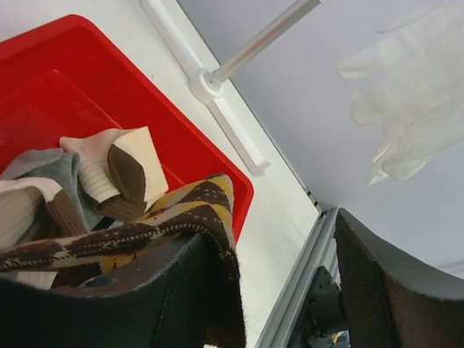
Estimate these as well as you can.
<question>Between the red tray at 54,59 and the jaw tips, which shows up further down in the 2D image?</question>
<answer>the jaw tips</answer>
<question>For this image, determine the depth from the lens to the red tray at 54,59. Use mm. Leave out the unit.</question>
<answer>377</answer>
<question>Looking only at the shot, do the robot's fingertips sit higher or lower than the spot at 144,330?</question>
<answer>higher</answer>
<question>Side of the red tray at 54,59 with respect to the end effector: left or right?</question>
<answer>left</answer>
